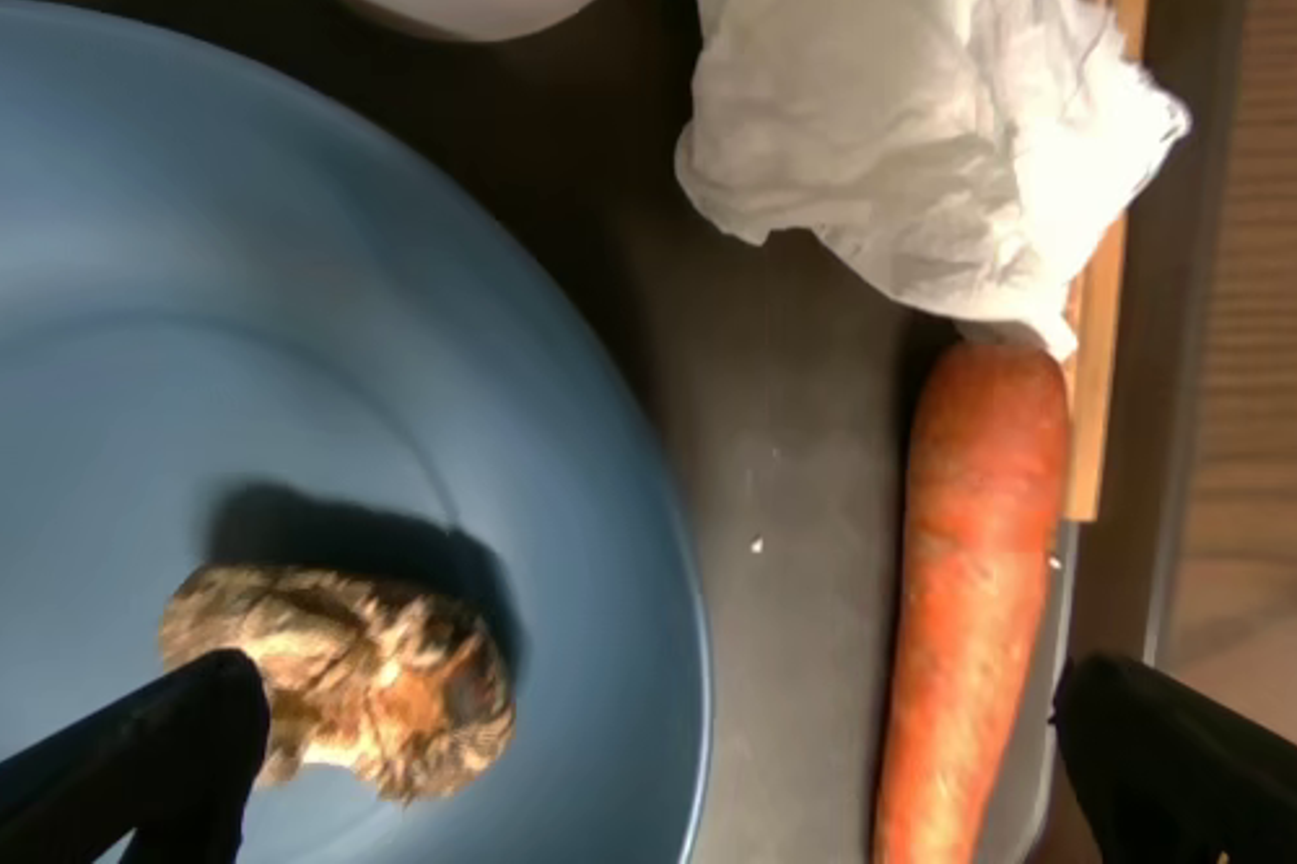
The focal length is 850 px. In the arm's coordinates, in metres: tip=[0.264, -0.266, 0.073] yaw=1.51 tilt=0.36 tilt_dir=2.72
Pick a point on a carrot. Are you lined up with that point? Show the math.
Carrot: pixel (992, 419)
Going straight down, the gripper lands at: (626, 572)
Error right in the picture ≈ 0.069 m
Error up in the picture ≈ 0.024 m
Picture right, in the arm's axes = (cos(yaw), sin(yaw)) = (cos(1.51), sin(1.51)) = (0.061, 0.998)
Picture up, in the arm's axes = (-sin(yaw), cos(yaw)) = (-0.998, 0.061)
Move = error right × picture right + error up × picture up = 0.069 × (0.061, 0.998) + 0.024 × (-0.998, 0.061) = (-0.020, 0.070) m
Target = tip + move = (0.264, -0.266) + (-0.020, 0.070) = (0.244, -0.196) m
Length of the move = √((-0.020)² + 0.070²) = 0.073 m
Lined up (within 0.02 m)? 0.073 ≥ 0.02, so no
